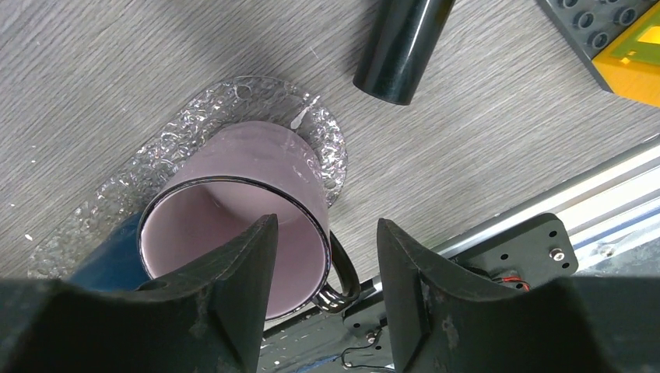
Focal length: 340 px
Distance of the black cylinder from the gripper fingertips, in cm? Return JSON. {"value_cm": 9.7}
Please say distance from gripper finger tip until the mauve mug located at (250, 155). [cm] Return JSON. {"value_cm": 4.7}
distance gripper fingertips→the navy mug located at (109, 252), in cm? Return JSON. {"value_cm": 13.6}
